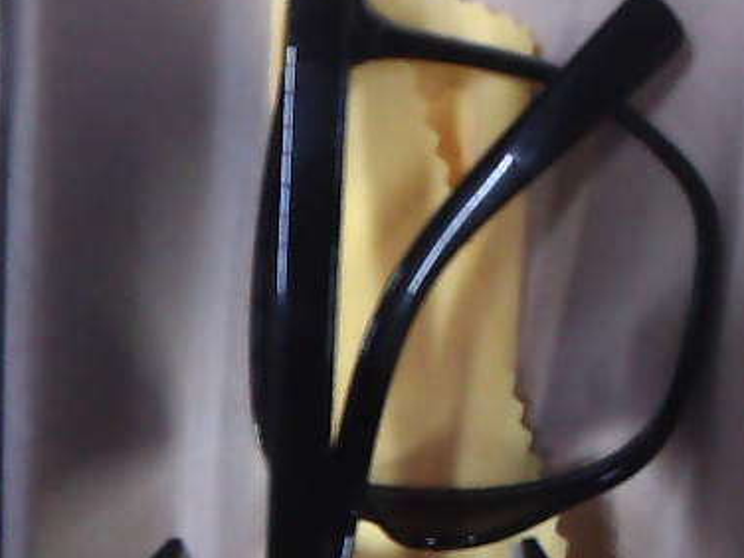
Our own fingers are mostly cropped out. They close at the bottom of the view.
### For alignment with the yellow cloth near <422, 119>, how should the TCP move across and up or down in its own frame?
Right: 0.3 inches / up: 1.3 inches

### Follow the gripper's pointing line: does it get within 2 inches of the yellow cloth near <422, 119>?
Yes

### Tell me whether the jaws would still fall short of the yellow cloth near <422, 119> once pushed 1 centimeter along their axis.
Yes

